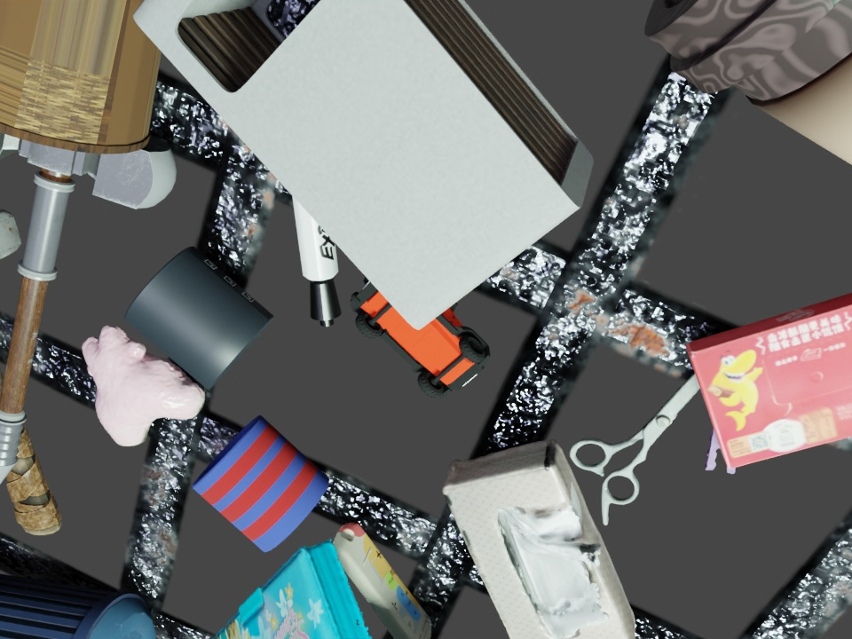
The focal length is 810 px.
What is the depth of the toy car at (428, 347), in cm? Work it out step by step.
Endpoints: (366, 281), (470, 380)
True size ≈ 9.9 cm
Size in the image = √((470 − 366)² + (380 − 281)²) = 144 px
Distance = focal length × true size ÷ size in the image = 810 × 9.9 ÷ 144 = 55.7 cm
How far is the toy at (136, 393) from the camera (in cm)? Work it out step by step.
Endpoints: (88, 337), (183, 420)
True size ≈ 9.9 cm
Size in the image = √((183 − 88)² + (420 − 337)²) = 126 px
Distance = focal length × true size ÷ size in the image = 810 × 9.9 ÷ 126 = 63.6 cm
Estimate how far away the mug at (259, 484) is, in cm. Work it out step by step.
Endpoints: (224, 447), (304, 520)
True size ≈ 8.6 cm
Size in the image = √((304 − 224)² + (520 − 447)²) = 108 px
Distance = focal length × true size ÷ size in the image = 810 × 8.6 ÷ 108 = 64.5 cm
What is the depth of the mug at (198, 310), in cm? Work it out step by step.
Endpoints: (152, 278), (239, 354)
True size ≈ 8.6 cm
Size in the image = √((239 − 152)² + (354 − 278)²) = 116 px
Distance = focal length × true size ÷ size in the image = 810 × 8.6 ÷ 116 = 60.1 cm
